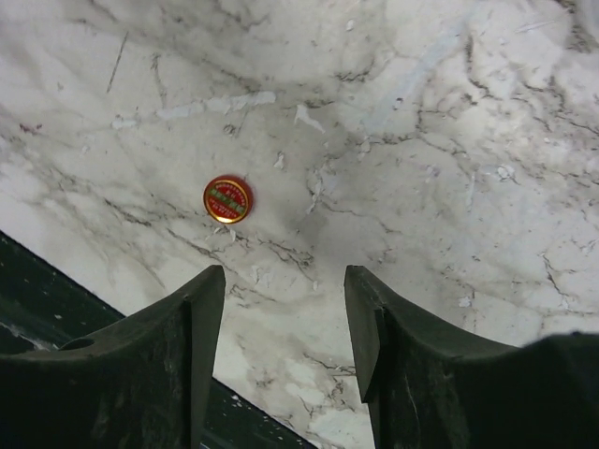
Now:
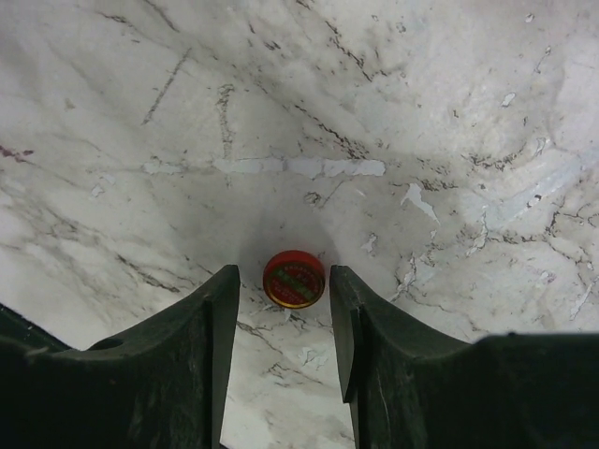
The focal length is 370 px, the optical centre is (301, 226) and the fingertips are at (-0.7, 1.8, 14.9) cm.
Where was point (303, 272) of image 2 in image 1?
[230, 188]
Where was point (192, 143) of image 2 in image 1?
[140, 101]
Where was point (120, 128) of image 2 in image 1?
[93, 98]
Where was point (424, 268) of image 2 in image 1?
[328, 177]
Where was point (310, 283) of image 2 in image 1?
[237, 198]
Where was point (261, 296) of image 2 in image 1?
[210, 220]
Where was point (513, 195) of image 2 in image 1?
[379, 101]
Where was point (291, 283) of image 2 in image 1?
[224, 200]
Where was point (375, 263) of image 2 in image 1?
[289, 178]
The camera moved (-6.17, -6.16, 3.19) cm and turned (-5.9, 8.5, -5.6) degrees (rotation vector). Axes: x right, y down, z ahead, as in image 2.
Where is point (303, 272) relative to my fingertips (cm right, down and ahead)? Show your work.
Match in image 1: (230, 188)
Lens distortion: small
Corrected for the turn = (230, 188) rotated by (5.9, -8.5, 5.6) degrees = (176, 137)
Disparity in y = 137 - 272 = -135 px
Pixels from centre = 137 - 226 = -89 px
Depth = (focal length · move down - pixels from centre · move ahead) / disparity = (370 · (-6.16) - (-89) · 3.19) / (-135) = (-2279.2 - (-283.91)) / (-135) = -1995.29 / (-135) = 14.8 cm
Right of the camera = (x - centre x) · depth / focal length = (303 - 301) · 14.8 / 370 = 0.1 cm
Down from the camera = (y - centre y) · depth / focal length = (272 - 226) · 14.8 / 370 = 1.8 cm
Offset = (right, down, depth) - fingertips = (0.1, 1.8, 14.8) - (-0.7, 1.8, 14.9) = (0.8, 0.0, -0.1) cm
Between the fingers? yes
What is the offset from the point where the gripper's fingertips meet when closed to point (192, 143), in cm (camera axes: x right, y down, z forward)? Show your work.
Match in image 1: (140, 101)
Lens distortion: small
Corrected for the turn = (140, 101) rotated by (5.9, -8.5, 5.6) degrees = (77, 24)
Disparity in y = 24 - 143 = -119 px
Pixels from centre = 24 - 226 = -202 px
Depth = (focal length · move down - pixels from centre · move ahead) / disparity = (370 · (-6.16) - (-202) · 3.19) / (-119) = (-2279.2 - (-644.38)) / (-119) = -1634.82 / (-119) = 13.7 cm
Right of the camera = (x - centre x) · depth / focal length = (192 - 301) · 13.7 / 370 = -4.0 cm
Down from the camera = (y - centre y) · depth / focal length = (143 - 226) · 13.7 / 370 = -3.1 cm
Offset = (right, down, depth) - fingertips = (-4.0, -3.1, 13.7) - (-0.7, 1.8, 14.9) = (-3.3, -4.9, -1.2) cm
Between the fingers? no
